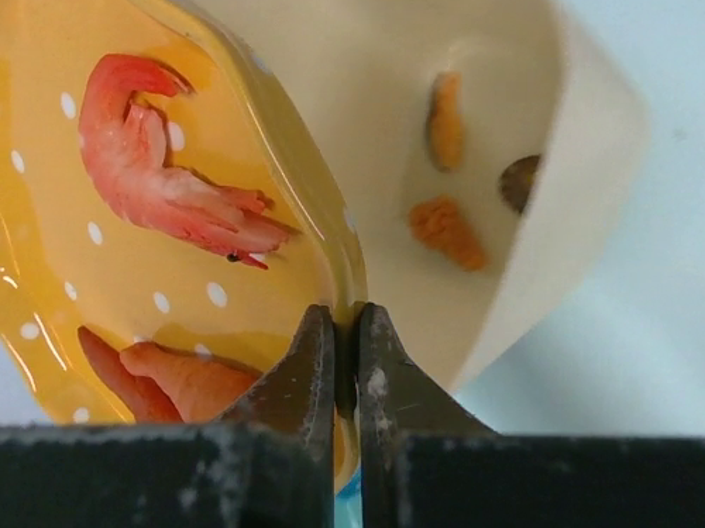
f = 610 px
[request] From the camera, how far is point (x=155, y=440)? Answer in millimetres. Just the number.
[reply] 35
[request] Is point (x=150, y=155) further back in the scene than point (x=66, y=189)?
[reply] No.
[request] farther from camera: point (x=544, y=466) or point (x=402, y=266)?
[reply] point (x=402, y=266)
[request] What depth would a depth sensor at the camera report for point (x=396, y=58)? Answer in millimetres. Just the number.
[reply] 457
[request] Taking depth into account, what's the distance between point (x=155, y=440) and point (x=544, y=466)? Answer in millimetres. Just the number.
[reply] 22
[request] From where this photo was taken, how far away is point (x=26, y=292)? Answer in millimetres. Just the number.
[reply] 239
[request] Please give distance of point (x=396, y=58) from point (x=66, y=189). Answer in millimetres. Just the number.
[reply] 312
